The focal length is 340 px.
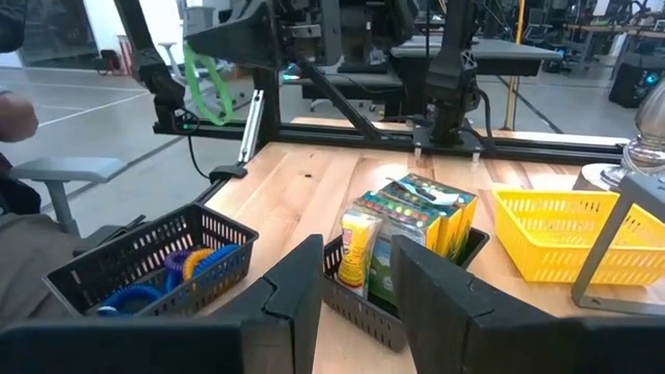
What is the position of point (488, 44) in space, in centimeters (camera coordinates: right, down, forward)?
(58.9, -53.3, 123.0)

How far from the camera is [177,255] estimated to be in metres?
0.366

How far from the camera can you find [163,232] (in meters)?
0.366

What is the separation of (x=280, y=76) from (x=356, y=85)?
0.362 meters

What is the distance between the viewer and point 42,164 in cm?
79.0

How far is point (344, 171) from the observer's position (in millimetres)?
590

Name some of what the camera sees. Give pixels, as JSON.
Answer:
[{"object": "green rubber band", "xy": [211, 85]}]

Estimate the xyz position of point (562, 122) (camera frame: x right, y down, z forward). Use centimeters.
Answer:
(224.1, -64.2, 319.7)

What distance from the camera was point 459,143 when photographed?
0.641m

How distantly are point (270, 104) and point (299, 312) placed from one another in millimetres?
664

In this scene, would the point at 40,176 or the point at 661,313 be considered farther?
the point at 40,176

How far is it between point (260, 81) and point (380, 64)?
547 mm

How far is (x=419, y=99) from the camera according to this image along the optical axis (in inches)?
38.98

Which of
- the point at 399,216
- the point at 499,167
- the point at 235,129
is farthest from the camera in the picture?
the point at 235,129

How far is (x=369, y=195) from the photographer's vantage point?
310mm

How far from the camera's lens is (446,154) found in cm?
64.8

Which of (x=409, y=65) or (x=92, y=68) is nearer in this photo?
(x=409, y=65)

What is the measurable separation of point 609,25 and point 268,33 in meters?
5.595
